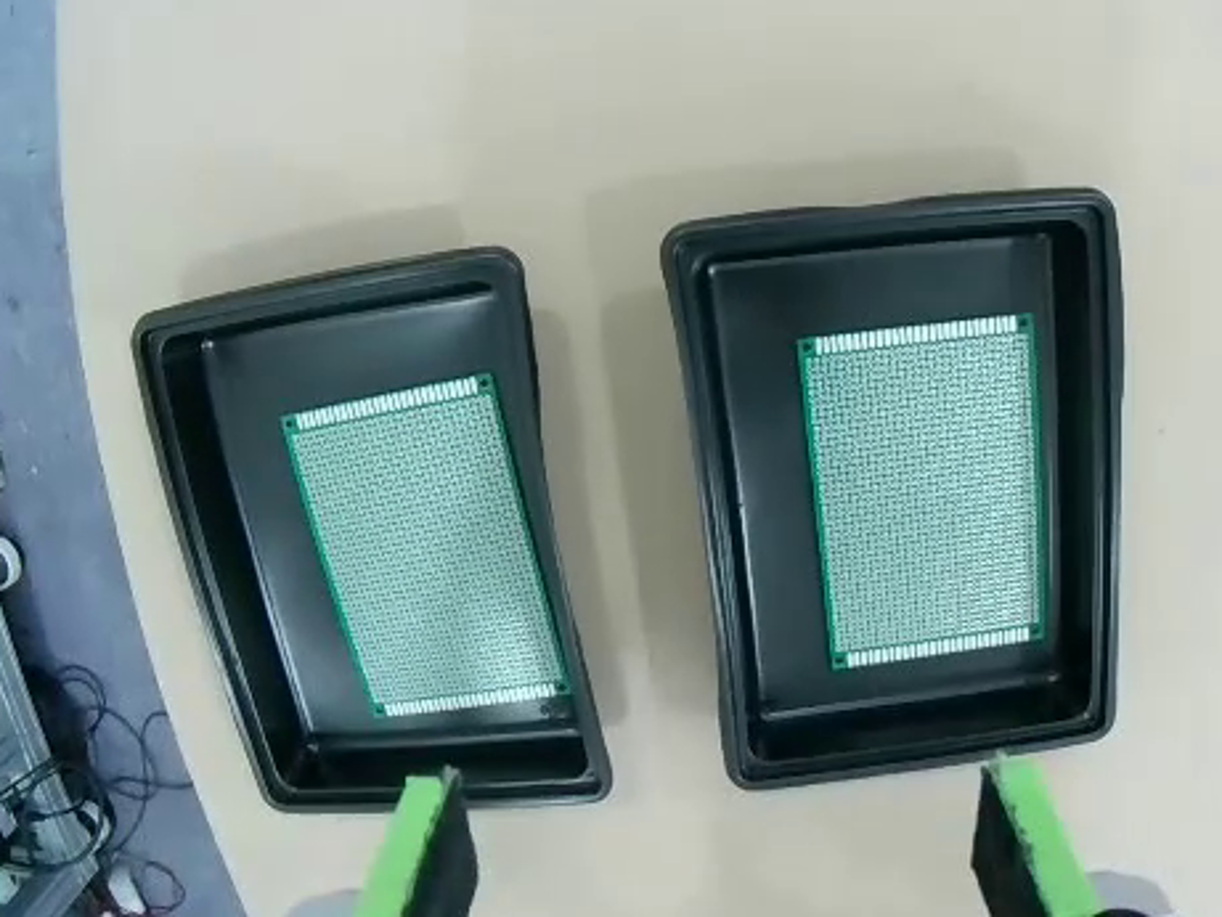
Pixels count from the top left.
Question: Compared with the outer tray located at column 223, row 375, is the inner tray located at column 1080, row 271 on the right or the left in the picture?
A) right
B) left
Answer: A)

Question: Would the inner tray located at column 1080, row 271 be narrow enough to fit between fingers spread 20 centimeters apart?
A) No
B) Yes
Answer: B)

